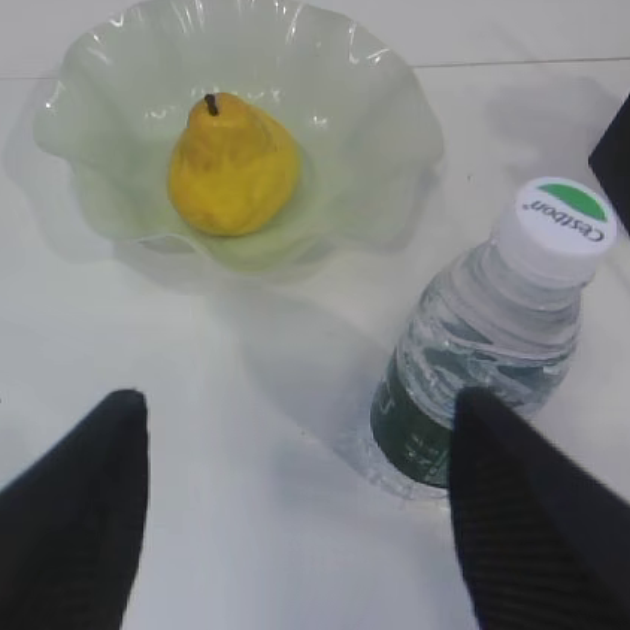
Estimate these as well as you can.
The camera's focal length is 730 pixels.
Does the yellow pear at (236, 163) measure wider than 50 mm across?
yes
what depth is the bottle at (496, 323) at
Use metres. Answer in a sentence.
The z-distance from the camera to the bottle at (496, 323) is 0.241 m.
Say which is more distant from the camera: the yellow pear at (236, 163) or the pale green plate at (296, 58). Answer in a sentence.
Of the yellow pear at (236, 163) and the pale green plate at (296, 58), the camera is farther from the pale green plate.
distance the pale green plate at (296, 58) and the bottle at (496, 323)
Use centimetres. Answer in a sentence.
A string stretched from the pale green plate at (296, 58) to the bottle at (496, 323) would measure 27.4 cm.
